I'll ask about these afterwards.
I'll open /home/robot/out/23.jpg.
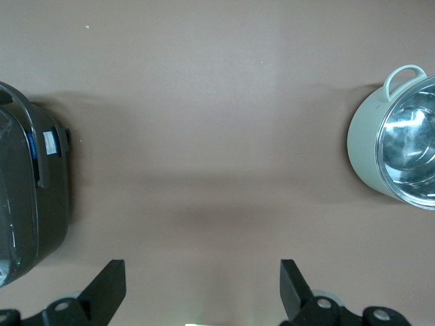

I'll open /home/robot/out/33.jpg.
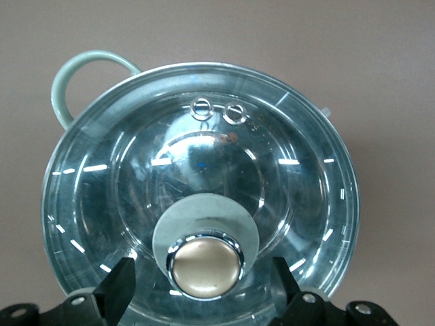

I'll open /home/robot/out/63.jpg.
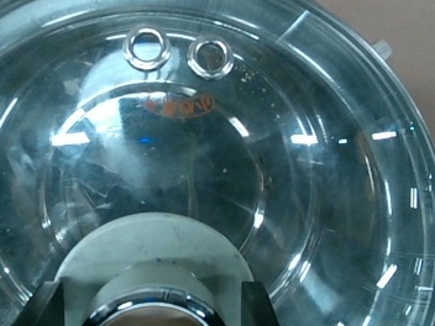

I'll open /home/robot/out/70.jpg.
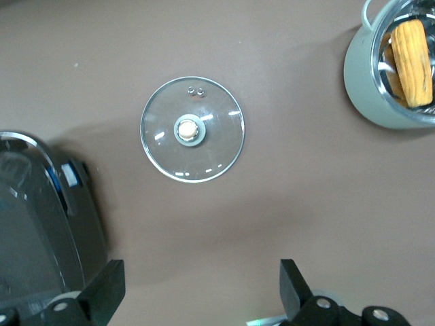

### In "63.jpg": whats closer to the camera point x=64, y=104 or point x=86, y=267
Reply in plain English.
The nearer one is point x=86, y=267.

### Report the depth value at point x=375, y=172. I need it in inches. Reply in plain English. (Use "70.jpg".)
Depth: 23.3 inches.

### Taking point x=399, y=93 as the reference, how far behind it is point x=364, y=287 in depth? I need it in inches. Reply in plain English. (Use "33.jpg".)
The gap is 2.0 inches.

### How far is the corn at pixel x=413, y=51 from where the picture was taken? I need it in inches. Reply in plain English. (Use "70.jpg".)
Depth: 18.5 inches.

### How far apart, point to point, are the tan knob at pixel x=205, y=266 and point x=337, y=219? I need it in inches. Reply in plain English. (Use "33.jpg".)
Estimated: 5.0 inches.

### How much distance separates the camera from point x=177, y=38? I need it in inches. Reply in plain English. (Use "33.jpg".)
Close to 11.9 inches.

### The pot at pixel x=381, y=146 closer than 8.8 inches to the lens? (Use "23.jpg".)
nope

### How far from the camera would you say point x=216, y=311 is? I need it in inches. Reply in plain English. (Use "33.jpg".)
Looks like 9.6 inches.

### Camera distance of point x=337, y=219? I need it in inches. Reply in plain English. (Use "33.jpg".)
About 8.6 inches from the camera.

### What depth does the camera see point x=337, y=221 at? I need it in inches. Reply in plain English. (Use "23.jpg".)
I'd say 24.4 inches.

